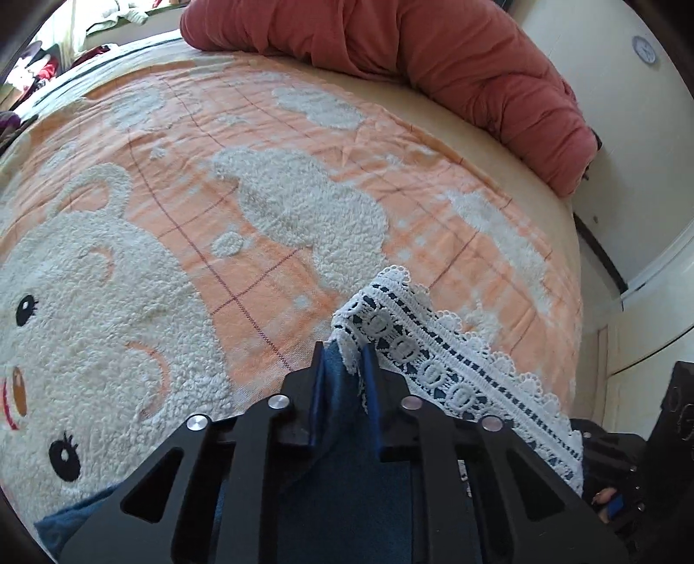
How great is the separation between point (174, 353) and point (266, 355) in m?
0.050

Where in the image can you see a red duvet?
(434, 56)

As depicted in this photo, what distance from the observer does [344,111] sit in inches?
11.42

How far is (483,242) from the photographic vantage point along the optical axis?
0.201m

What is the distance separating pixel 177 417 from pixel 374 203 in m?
0.195

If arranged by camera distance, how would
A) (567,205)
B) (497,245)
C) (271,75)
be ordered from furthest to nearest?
(567,205) > (271,75) > (497,245)

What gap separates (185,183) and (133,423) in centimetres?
17.6

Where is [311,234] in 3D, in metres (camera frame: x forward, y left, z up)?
(0.173, 0.022, 0.034)

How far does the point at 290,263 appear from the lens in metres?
0.159

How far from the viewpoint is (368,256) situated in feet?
0.569

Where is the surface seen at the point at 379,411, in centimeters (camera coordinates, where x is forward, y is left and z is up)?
(7.3, -1.0, -3.8)

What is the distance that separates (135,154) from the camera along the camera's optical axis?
179 mm

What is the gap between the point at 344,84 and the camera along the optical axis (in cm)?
36.2

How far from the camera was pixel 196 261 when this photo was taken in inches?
5.75

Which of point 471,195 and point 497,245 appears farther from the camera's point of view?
point 471,195

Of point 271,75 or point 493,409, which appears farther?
point 271,75

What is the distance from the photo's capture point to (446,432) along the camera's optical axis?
0.061m

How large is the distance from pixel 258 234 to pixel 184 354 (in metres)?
0.089
